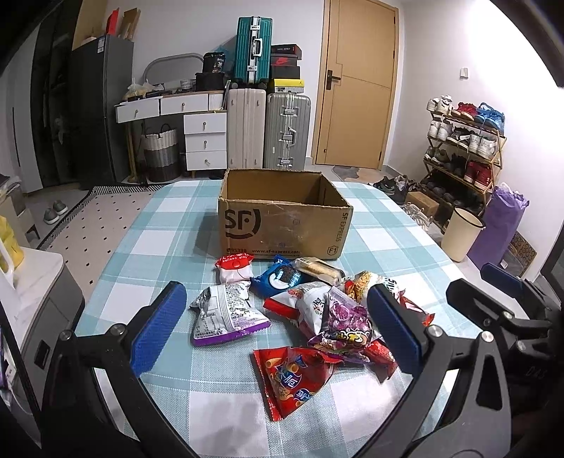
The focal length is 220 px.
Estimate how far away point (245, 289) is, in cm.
27.4
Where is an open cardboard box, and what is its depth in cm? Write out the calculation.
Location: (284, 215)
Endpoints: (217, 212), (352, 215)
Size in the image = √((352 − 217)² + (215 − 212)²) = 135 px
True size ≈ 20.3 cm
Distance from the camera = focal length × true size ÷ size in the image = 220 × 20.3 ÷ 135 = 33.1 cm
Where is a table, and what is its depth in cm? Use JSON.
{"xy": [169, 225], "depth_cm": 42.9}
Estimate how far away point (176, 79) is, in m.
1.566
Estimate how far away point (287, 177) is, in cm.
44.5
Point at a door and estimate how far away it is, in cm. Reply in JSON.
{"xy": [360, 84], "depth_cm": 192.0}
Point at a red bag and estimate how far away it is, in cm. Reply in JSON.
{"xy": [293, 377], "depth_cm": 16.3}
